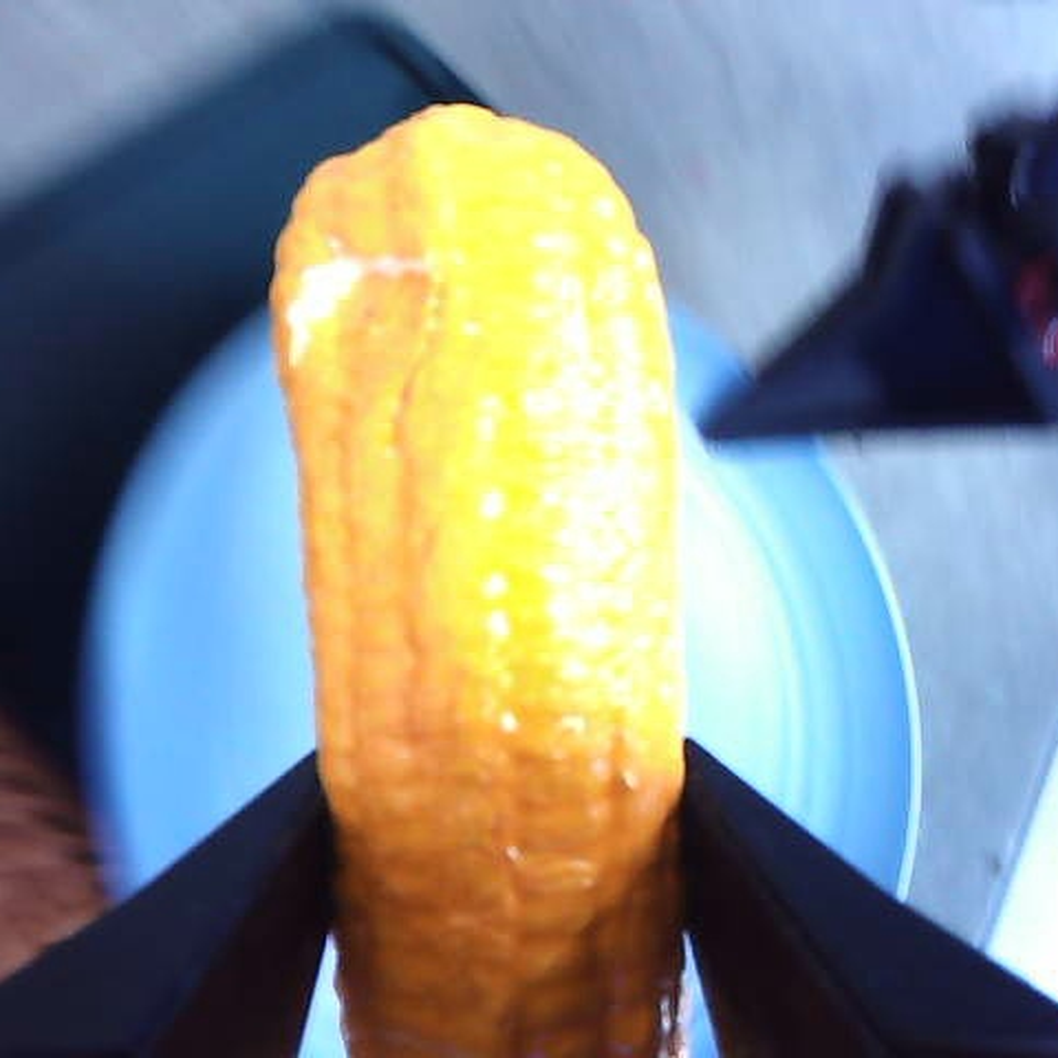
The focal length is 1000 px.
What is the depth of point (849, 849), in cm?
30.7
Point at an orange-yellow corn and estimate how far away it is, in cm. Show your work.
Pixel: (474, 347)
Opposite edges: (309, 605), (677, 568)
Size in the image = sqrt((677 - 309)**2 + (605 - 568)**2) = 370 px
Actual size ~ 3.7 cm
Depth = focal length * actual size / size in the image = 1000 * 3.7 / 370 = 10.0 cm
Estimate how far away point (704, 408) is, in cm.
27.2
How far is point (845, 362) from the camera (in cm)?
25.4
